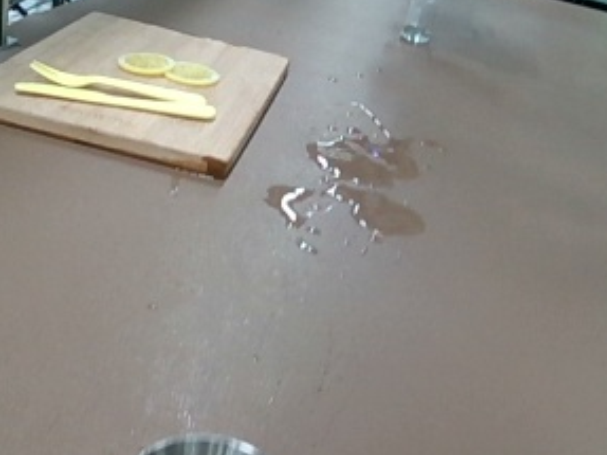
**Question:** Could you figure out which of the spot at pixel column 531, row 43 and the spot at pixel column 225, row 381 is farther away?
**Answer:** the spot at pixel column 531, row 43

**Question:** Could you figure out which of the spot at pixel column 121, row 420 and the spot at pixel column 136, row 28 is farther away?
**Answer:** the spot at pixel column 136, row 28

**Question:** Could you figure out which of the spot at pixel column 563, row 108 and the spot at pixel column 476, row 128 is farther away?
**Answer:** the spot at pixel column 563, row 108

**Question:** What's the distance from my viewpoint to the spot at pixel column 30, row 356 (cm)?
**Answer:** 42.7 cm

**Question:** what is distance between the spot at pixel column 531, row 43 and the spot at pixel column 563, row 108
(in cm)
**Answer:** 34.5 cm

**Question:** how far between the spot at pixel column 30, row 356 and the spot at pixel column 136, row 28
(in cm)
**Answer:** 58.1 cm

